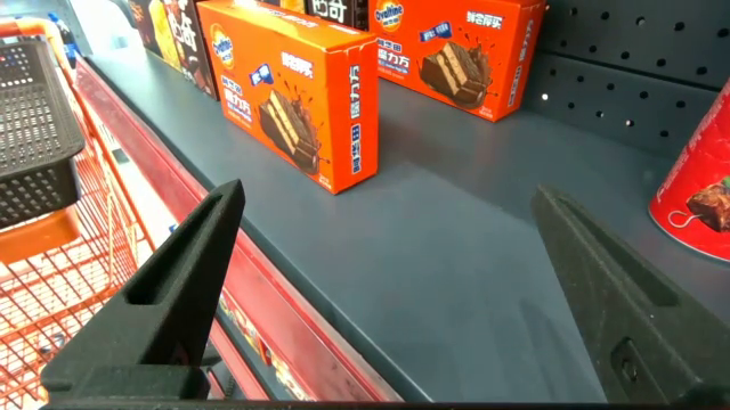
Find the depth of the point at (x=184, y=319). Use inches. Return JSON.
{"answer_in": 3.1}

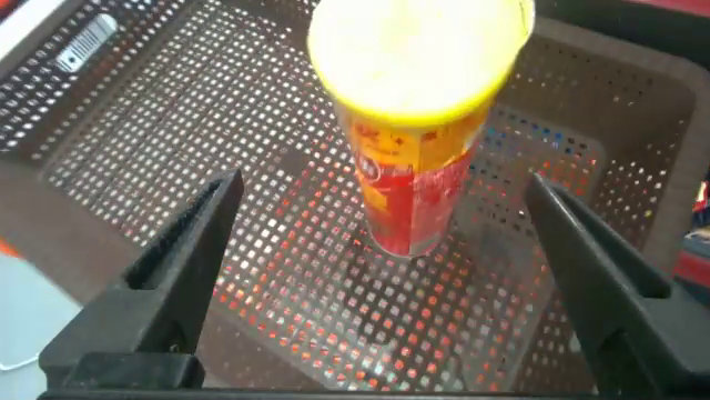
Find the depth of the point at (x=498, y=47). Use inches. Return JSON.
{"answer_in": 4.9}

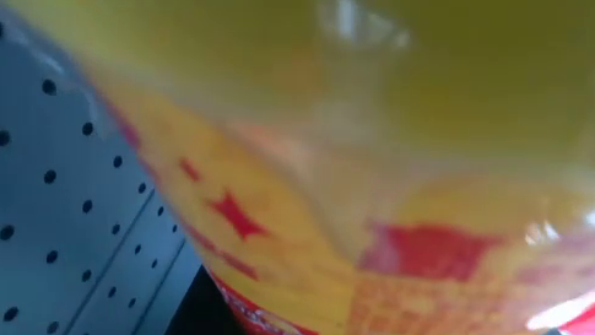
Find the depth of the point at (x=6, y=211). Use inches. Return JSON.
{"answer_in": 5.6}

